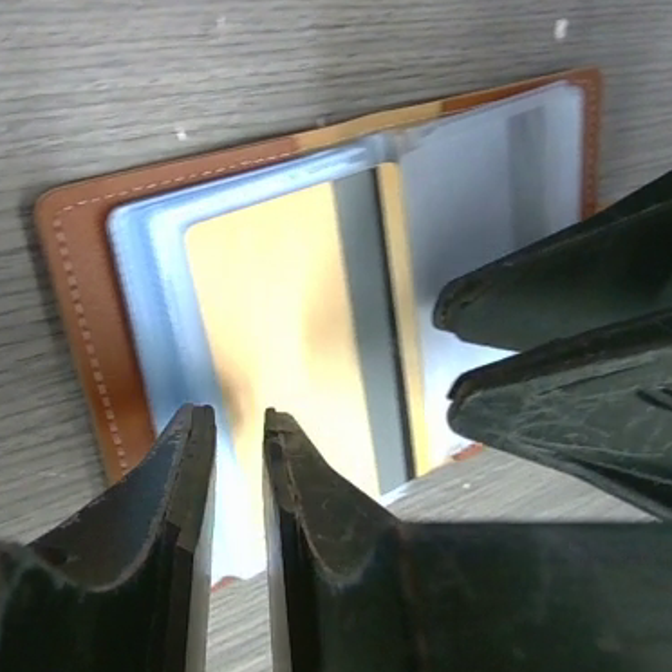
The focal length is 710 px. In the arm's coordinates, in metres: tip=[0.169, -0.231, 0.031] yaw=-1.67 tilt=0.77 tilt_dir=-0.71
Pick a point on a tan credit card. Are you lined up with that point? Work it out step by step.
Tan credit card: at (279, 289)
Where the gripper would land if lowered vertically: (216, 412)
Gap right in the picture: about 0.017 m
Gap up in the picture: about 0.026 m
Picture right, in the arm's axes = (cos(yaw), sin(yaw)) = (cos(-1.67), sin(-1.67)) = (-0.099, -0.995)
Picture up, in the arm's axes = (-sin(yaw), cos(yaw)) = (0.995, -0.099)
Move = gap right * picture right + gap up * picture up = 0.017 * (-0.099, -0.995) + 0.026 * (0.995, -0.099) = (0.024, -0.019) m
Target = tip + move = (0.169, -0.231) + (0.024, -0.019) = (0.193, -0.250) m
Length of the move = sqrt(0.024^2 + (-0.019)^2) = 0.031 m
Lined up (within 0.02 m)? 0.031 >= 0.02, so no
